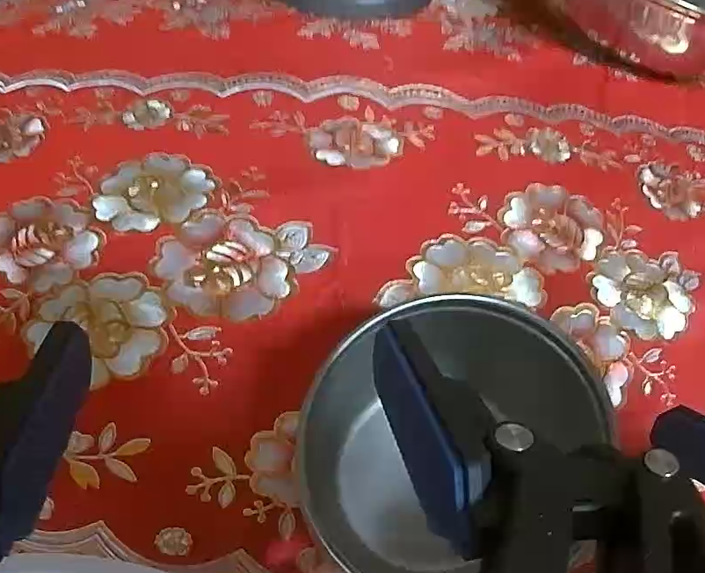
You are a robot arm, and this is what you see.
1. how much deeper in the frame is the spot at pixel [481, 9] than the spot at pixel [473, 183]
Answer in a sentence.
From the viewpoint, the spot at pixel [481, 9] is farther than the spot at pixel [473, 183] by approximately 112 mm.
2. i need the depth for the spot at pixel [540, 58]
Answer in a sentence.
The spot at pixel [540, 58] lies at roughly 352 mm from the camera.
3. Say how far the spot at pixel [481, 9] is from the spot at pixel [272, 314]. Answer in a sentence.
A string stretched from the spot at pixel [481, 9] to the spot at pixel [272, 314] would measure 314 mm.
